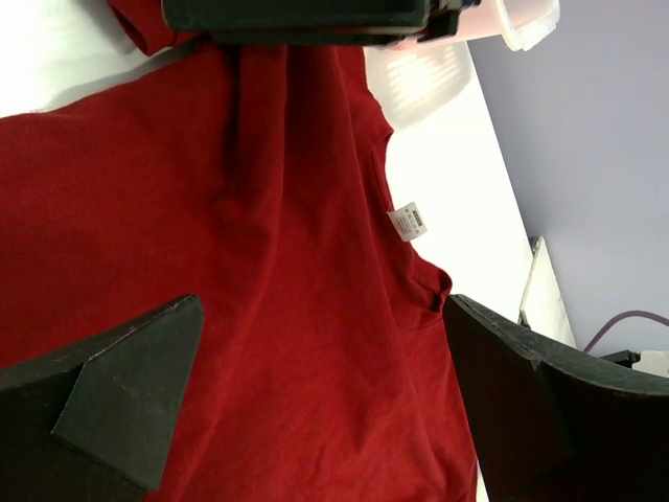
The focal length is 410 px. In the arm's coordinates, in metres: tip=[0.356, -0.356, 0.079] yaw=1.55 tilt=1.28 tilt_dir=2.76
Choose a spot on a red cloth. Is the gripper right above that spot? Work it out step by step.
Red cloth: at (222, 178)
Spot straight below the gripper: (249, 309)
Error right in the picture ≈ -0.009 m
Error up in the picture ≈ 0.061 m
Picture right, in the arm's axes = (cos(yaw), sin(yaw)) = (cos(1.55), sin(1.55)) = (0.021, 1.000)
Picture up, in the arm's axes = (-sin(yaw), cos(yaw)) = (-1.000, 0.021)
Move = error right × picture right + error up × picture up = -0.009 × (0.021, 1.000) + 0.061 × (-1.000, 0.021) = (-0.061, -0.008) m
Goal = tip + move = (0.356, -0.356) + (-0.061, -0.008) = (0.295, -0.364) m
Distance to move = √((-0.061)² + (-0.008)²) = 0.062 m
Lined up (within 0.02 m)? 0.062 ≥ 0.02, so no
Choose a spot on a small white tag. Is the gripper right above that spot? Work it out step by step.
Small white tag: at (408, 220)
Spot straight below the gripper: (249, 309)
Error right in the picture ≈ 0.136 m
Error up in the picture ≈ 0.073 m
Picture right, in the arm's axes = (cos(yaw), sin(yaw)) = (cos(1.55), sin(1.55)) = (0.021, 1.000)
Picture up, in the arm's axes = (-sin(yaw), cos(yaw)) = (-1.000, 0.021)
Move = error right × picture right + error up × picture up = 0.136 × (0.021, 1.000) + 0.073 × (-1.000, 0.021) = (-0.070, 0.138) m
Goal = tip + move = (0.356, -0.356) + (-0.070, 0.138) = (0.286, -0.218) m
Distance to move = √((-0.070)² + 0.138²) = 0.155 m
Lined up (within 0.02 m)? 0.155 ≥ 0.02, so no
